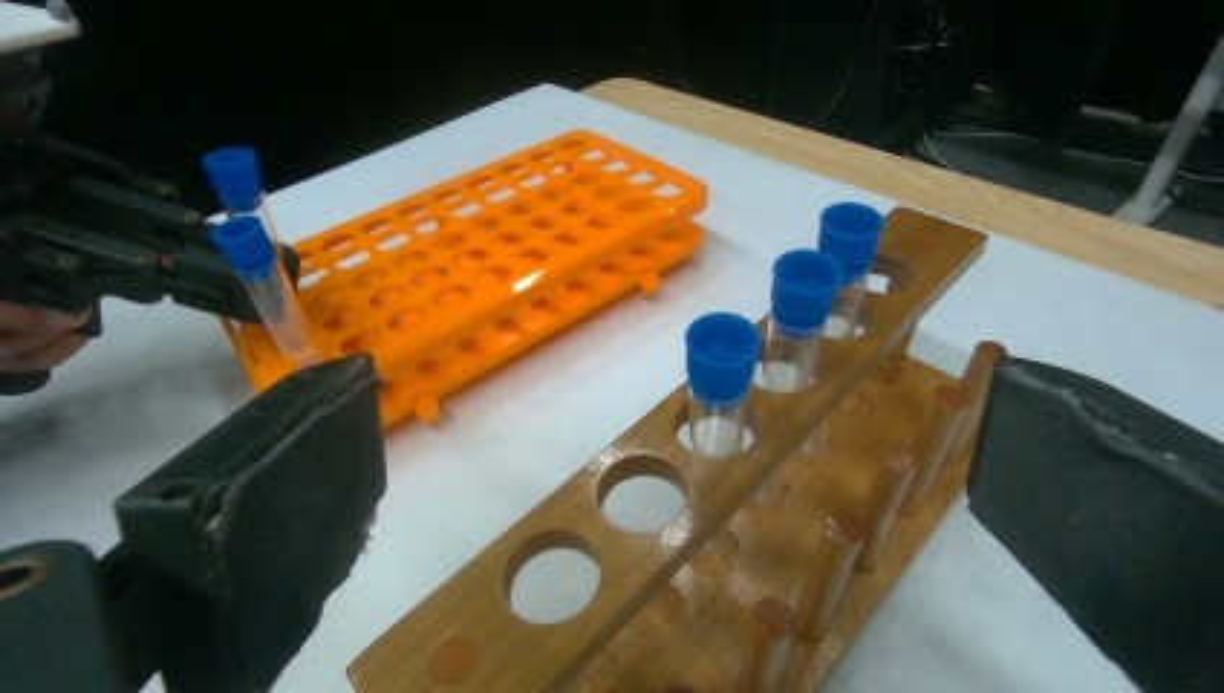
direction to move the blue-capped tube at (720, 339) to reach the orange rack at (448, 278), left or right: left
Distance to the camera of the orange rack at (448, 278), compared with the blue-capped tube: farther.
